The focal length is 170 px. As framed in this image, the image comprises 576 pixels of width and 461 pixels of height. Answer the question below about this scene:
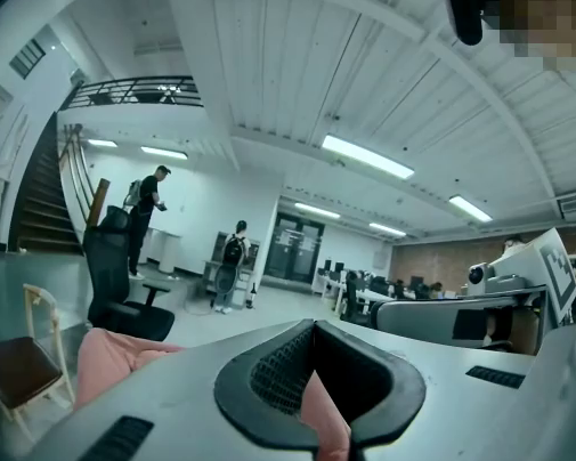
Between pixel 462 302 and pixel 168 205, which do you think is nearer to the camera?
pixel 462 302

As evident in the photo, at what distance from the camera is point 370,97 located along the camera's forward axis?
1.41 metres

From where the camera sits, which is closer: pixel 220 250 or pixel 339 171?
pixel 339 171

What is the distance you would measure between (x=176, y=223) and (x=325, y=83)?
353.9 cm

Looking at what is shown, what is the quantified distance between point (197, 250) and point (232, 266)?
1286 millimetres

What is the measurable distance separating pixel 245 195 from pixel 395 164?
2856 mm

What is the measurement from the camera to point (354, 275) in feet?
7.89

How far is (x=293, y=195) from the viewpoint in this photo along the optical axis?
440.5cm

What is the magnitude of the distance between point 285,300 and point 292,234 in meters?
1.80

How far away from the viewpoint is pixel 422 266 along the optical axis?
12.612ft

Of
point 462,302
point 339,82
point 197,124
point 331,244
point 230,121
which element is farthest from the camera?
point 331,244

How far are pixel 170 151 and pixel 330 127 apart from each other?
10.239ft

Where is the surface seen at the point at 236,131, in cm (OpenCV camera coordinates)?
(-81.7, -151.5, 245.9)

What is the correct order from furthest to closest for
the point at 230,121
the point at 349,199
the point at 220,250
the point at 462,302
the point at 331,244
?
1. the point at 331,244
2. the point at 349,199
3. the point at 220,250
4. the point at 230,121
5. the point at 462,302

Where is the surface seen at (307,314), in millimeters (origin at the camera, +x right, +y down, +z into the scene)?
(374, 1748, 3344)

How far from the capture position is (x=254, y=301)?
135.72 inches

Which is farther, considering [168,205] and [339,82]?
[168,205]

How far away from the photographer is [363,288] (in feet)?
9.55

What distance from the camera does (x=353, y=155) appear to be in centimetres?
184.1

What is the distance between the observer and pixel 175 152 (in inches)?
120.90

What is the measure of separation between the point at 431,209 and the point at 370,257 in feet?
7.19

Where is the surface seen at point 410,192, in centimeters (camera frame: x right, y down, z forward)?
(214.1, -70.5, 257.7)

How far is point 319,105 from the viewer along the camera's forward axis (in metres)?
1.75
